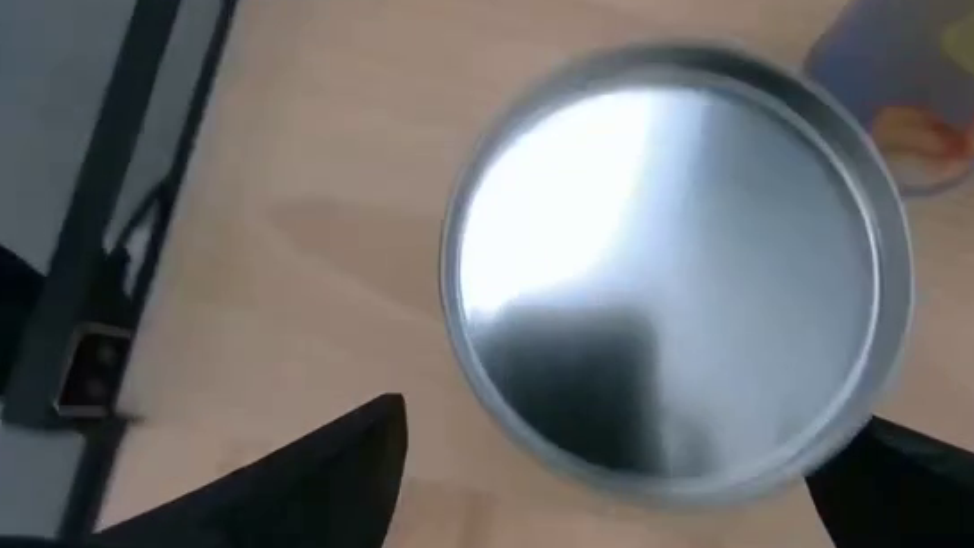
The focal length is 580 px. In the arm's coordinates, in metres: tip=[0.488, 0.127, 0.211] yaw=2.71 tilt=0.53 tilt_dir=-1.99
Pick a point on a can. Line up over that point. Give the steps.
Can: pixel (675, 250)
Going straight down, the gripper lands at: (610, 415)
Offset right in the image ≈ 0.008 m
Offset up in the image ≈ 0.025 m
Image right, in the arm's axes = (cos(yaw), sin(yaw)) = (cos(2.71), sin(2.71)) = (-0.908, 0.418)
Image up, in the arm's axes = (-sin(yaw), cos(yaw)) = (-0.418, -0.908)
Move = offset right × image right + offset up × image up = 0.008 × (-0.908, 0.418) + 0.025 × (-0.418, -0.908) = (-0.018, -0.019) m
Target = tip + move = (0.488, 0.127) + (-0.018, -0.019) = (0.470, 0.108) m
Distance to move = √((-0.018)² + (-0.019)²) = 0.026 m
Lined up to begin with (within 0.02 m)? 0.026 ≥ 0.02, so no
